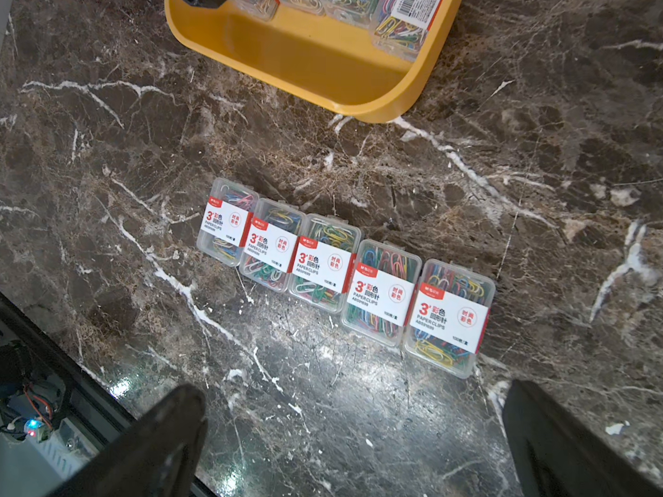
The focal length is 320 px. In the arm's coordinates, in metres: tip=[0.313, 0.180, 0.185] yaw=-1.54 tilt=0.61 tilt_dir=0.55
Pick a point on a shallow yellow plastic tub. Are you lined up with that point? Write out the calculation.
Shallow yellow plastic tub: pixel (316, 56)
Spot straight below the gripper: (422, 303)
Gap right in the picture ≈ -0.099 m
Gap up in the picture ≈ 0.201 m
Picture right, in the arm's axes = (cos(yaw), sin(yaw)) = (cos(-1.54), sin(-1.54)) = (0.031, -1.000)
Picture up, in the arm's axes = (-sin(yaw), cos(yaw)) = (1.000, 0.031)
Move = gap right · picture right + gap up · picture up = -0.099 · (0.031, -1.000) + 0.201 · (1.000, 0.031) = (0.198, 0.105) m
New position = tip + move = (0.313, 0.180) + (0.198, 0.105) = (0.511, 0.285) m
Length of the move = √(0.198² + 0.105²) = 0.224 m
Lined up (within 0.02 m)? 0.224 ≥ 0.02, so no
